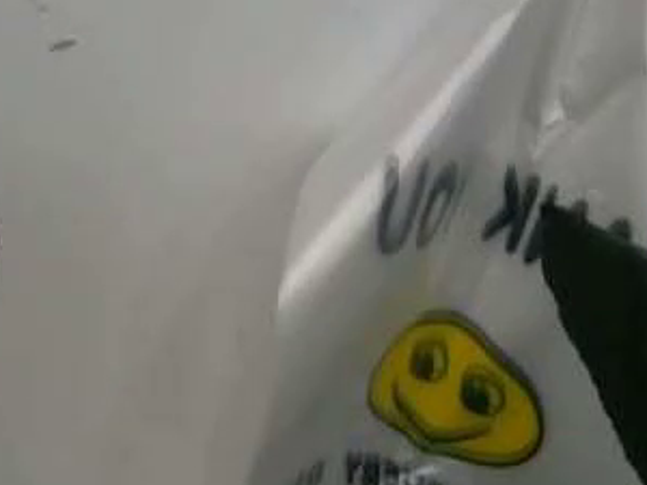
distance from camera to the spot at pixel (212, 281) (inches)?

I'd say 14.0 inches.

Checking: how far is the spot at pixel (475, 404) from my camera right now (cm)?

The spot at pixel (475, 404) sits about 39.5 centimeters away.

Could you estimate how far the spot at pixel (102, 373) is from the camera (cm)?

Somewhere near 35.6 centimeters.

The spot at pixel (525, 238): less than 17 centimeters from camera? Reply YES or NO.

NO

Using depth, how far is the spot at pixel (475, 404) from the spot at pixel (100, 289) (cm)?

Looks like 20.4 centimeters.

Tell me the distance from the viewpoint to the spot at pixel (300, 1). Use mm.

Somewhere near 333 millimeters.

